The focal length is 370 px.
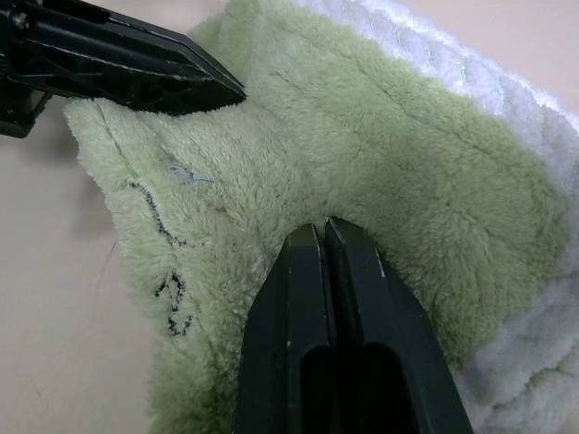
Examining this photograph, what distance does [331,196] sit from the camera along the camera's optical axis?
0.323 ft

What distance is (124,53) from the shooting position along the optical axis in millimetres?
109

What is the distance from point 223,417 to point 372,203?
5.8cm

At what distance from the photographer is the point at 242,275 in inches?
3.33

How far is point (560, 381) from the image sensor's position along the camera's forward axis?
6.6 cm

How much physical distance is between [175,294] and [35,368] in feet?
0.171

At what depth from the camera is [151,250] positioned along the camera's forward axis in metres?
0.079

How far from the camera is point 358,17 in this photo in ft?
0.355

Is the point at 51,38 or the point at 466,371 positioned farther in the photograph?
the point at 51,38

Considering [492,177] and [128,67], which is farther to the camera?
[128,67]

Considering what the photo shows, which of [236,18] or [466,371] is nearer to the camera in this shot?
[466,371]

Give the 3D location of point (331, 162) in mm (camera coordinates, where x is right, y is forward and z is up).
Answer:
(11, 100, 15)

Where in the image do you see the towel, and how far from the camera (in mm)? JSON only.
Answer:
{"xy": [363, 150], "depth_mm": 96}

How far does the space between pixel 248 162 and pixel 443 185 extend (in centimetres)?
5.2

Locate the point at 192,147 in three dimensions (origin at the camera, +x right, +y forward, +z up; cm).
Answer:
(-2.8, 10.5, 2.0)

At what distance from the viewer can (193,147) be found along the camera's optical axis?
105 millimetres

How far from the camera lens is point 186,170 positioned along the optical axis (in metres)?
0.097
